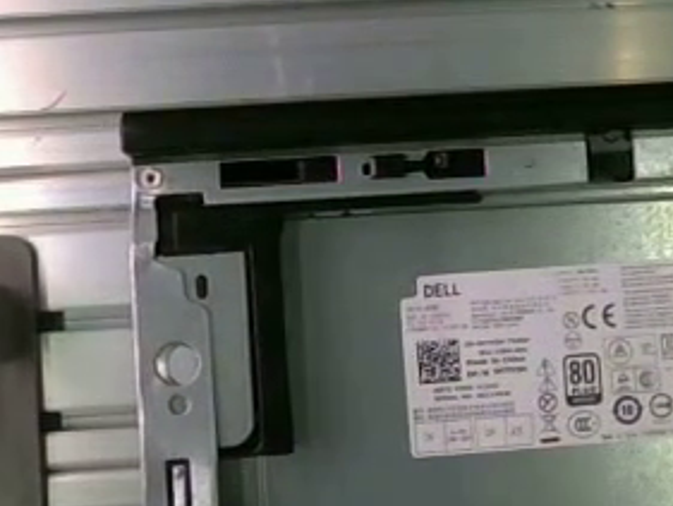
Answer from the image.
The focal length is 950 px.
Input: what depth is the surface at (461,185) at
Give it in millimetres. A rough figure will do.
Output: 217 millimetres
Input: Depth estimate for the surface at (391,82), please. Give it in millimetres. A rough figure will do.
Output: 389 millimetres
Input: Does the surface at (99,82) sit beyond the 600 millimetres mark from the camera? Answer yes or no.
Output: No
